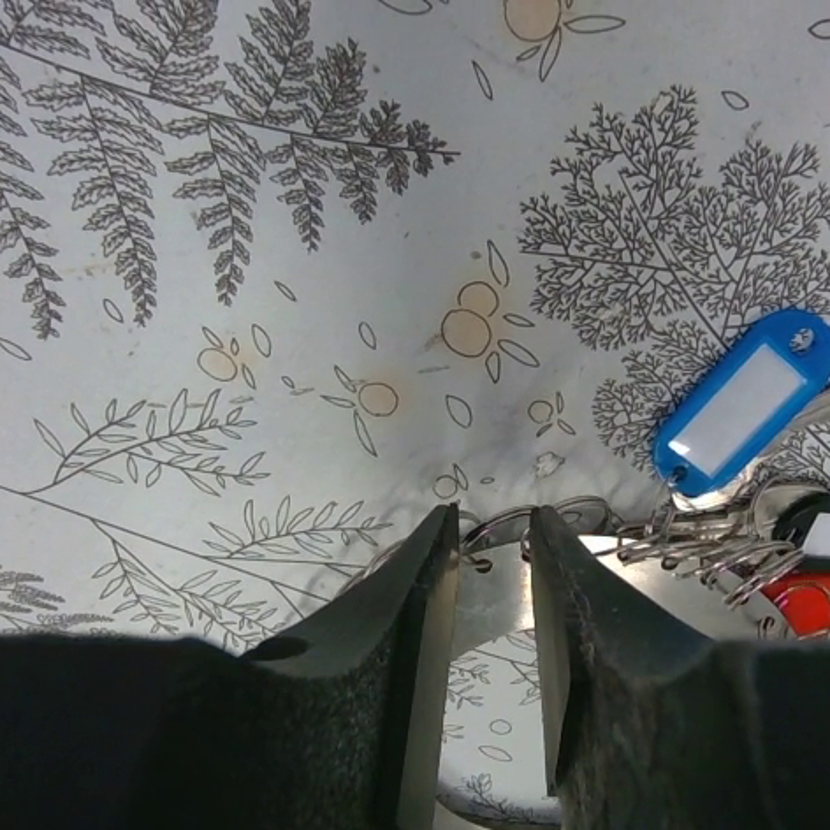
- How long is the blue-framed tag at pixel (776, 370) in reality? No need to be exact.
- approx. 5 cm
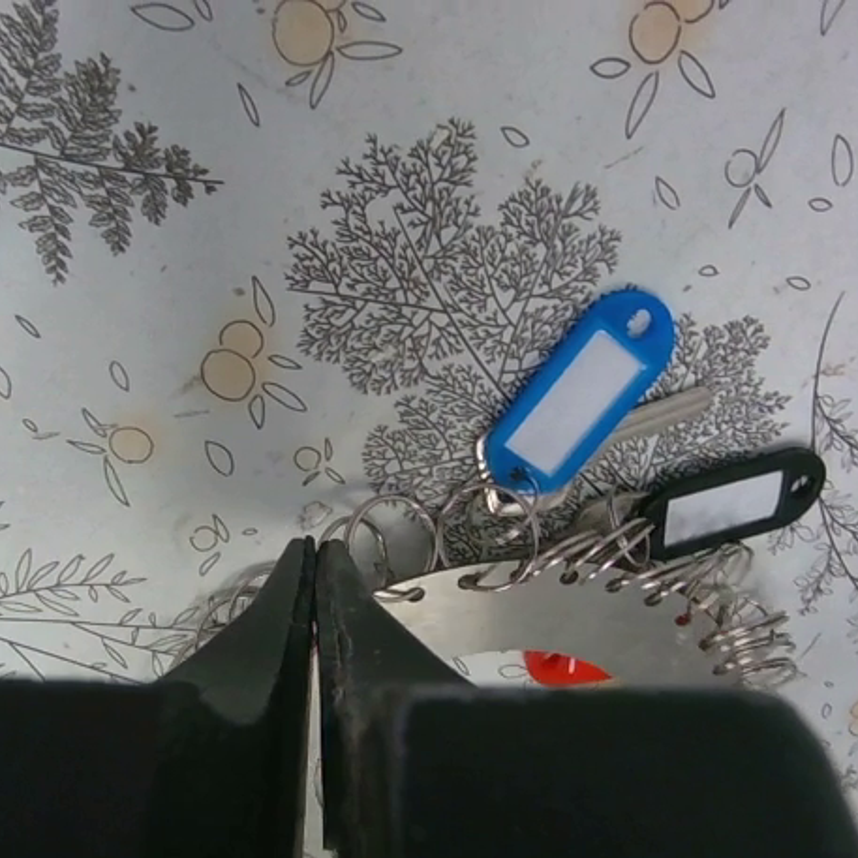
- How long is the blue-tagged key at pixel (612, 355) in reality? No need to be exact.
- approx. 5 cm
